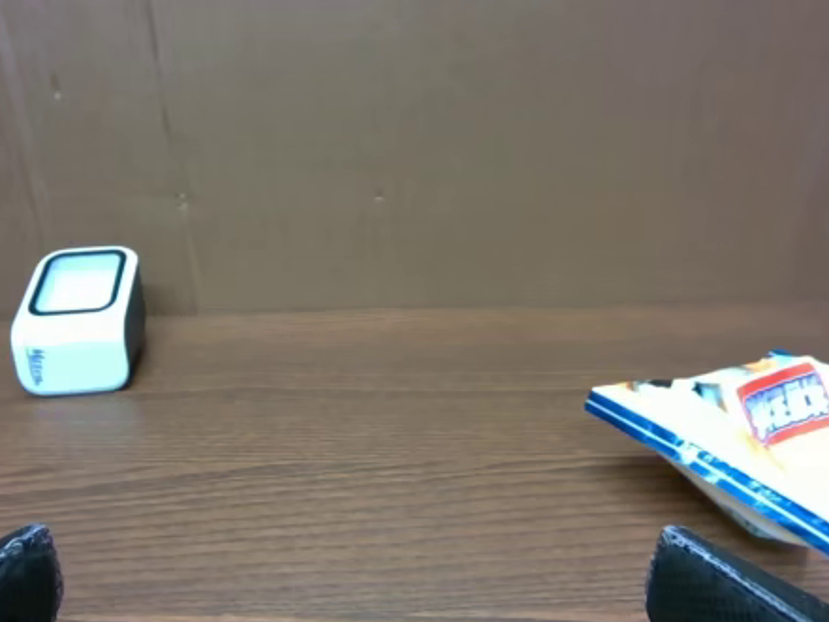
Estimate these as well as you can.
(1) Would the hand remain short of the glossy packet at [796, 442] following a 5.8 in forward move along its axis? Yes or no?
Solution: yes
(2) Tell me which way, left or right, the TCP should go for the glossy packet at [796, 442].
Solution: right
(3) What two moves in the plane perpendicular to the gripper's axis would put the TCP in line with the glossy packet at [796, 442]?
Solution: 10.6 in right, 5.5 in down
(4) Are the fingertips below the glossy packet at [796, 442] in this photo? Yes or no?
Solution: yes
